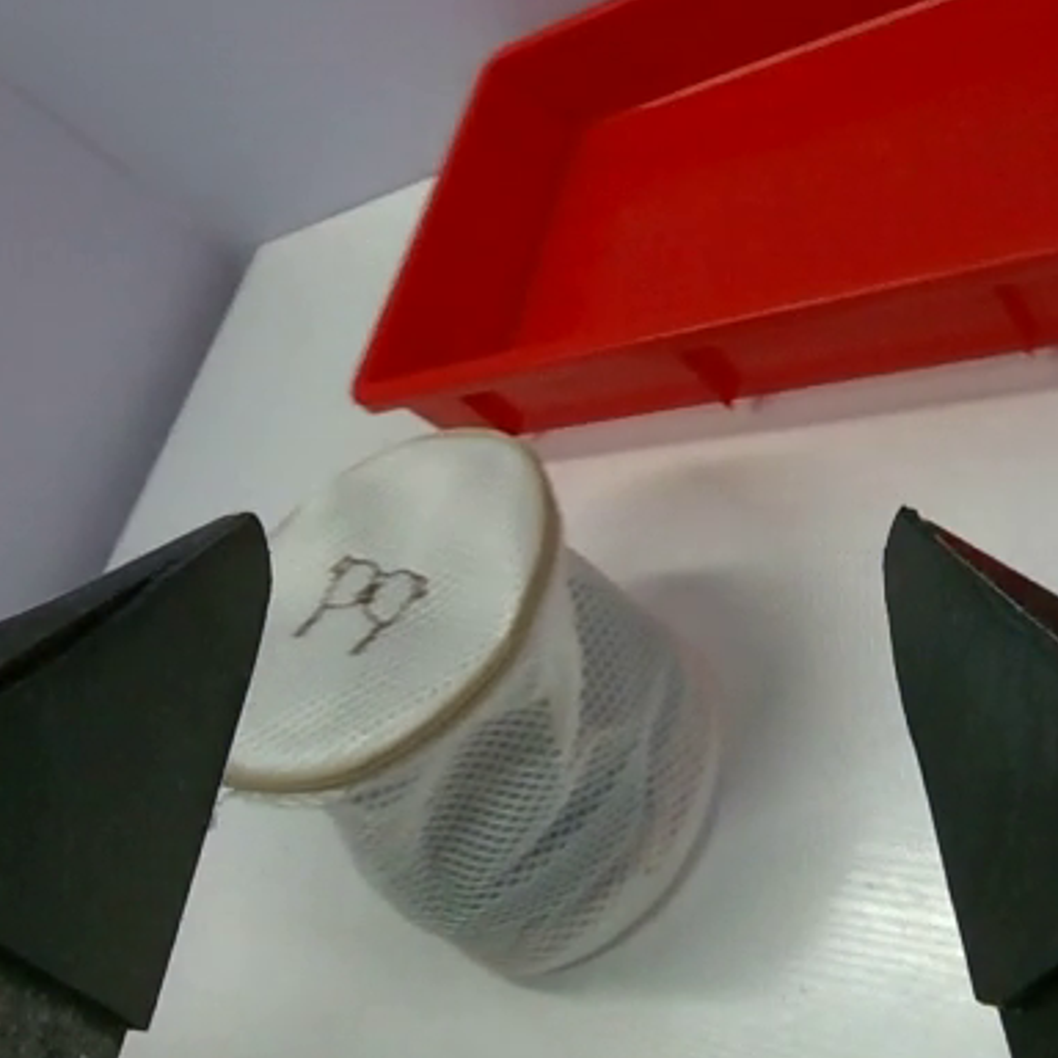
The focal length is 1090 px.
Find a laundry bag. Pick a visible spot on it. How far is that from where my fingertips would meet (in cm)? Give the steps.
Where the fingertips would meet: pixel (570, 545), depth ~ 14.9 cm
Laundry bag: pixel (478, 720), depth ~ 34.9 cm
Ahead = object depth - fingertip depth = 34.9 - 14.9 = 20.0 cm
Right of the fingertips ~ -3.7 cm
Down from the fingertips ~ 8.1 cm
Distance = sqrt(ahead**2 + right**2 + down**2) = sqrt(20.0**2 + (-3.7)**2 + 8.1**2) = 21.9 cm
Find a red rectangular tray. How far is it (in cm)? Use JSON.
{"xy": [863, 169], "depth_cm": 57.0}
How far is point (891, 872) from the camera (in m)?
0.37
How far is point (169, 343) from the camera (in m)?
0.98
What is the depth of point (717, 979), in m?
0.39
